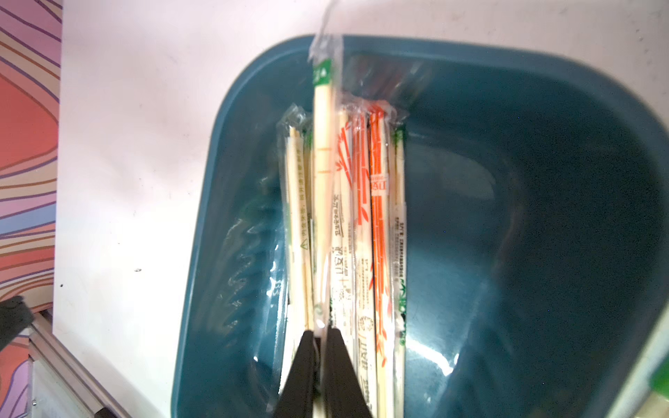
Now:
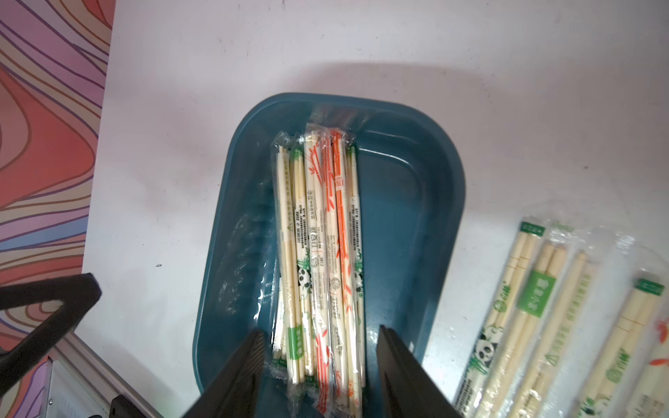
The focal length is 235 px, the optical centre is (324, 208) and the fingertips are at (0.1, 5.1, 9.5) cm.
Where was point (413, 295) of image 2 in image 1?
[486, 357]
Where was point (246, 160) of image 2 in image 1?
[239, 145]
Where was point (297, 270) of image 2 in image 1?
[312, 302]
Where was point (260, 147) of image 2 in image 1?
[260, 127]
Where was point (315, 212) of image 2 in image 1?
[342, 226]
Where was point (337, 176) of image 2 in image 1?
[375, 175]
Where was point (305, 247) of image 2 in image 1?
[325, 272]
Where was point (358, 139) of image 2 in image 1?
[409, 119]
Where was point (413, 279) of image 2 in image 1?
[487, 331]
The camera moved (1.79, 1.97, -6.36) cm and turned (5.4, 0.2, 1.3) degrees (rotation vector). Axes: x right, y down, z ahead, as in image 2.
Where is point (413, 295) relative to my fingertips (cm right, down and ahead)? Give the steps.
Same point in image 1: (486, 357)
Lens distortion: small
Corrected for the turn = (486, 357) rotated by (-5.4, -0.2, -1.3) degrees = (499, 386)
Disparity in y = 386 - 295 = 91 px
Pixels from centre = 386 - 208 = 178 px
Depth = (focal length * move down - pixels from centre * move ahead) / disparity = (235 * 1.97 - 178 * (-6.36)) / 91 = (462.95 - (-1132.08)) / 91 = 1595.03 / 91 = 17.5 cm
Right of the camera ≈ 6.6 cm
Down from the camera ≈ 6.0 cm
Offset = (right, down, depth) - fingertips = (6.6, 6.0, 17.5) - (0.1, 5.1, 9.5) = (6.5, 0.9, 8.0) cm
Between the fingers? no
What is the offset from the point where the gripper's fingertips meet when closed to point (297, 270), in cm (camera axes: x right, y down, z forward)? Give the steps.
Same point in image 1: (312, 302)
Lens distortion: small
Corrected for the turn = (312, 302) rotated by (-5.4, -0.2, -1.3) degrees = (313, 329)
Disparity in y = 329 - 270 = 59 px
Pixels from centre = 329 - 208 = 121 px
Depth = (focal length * move down - pixels from centre * move ahead) / disparity = (235 * 1.97 - 121 * (-6.36)) / 59 = (462.95 - (-769.56)) / 59 = 1232.51 / 59 = 20.9 cm
Right of the camera ≈ -2.4 cm
Down from the camera ≈ 5.1 cm
Offset = (right, down, depth) - fingertips = (-2.4, 5.1, 20.9) - (0.1, 5.1, 9.5) = (-2.5, 0.0, 11.4) cm
Between the fingers? no
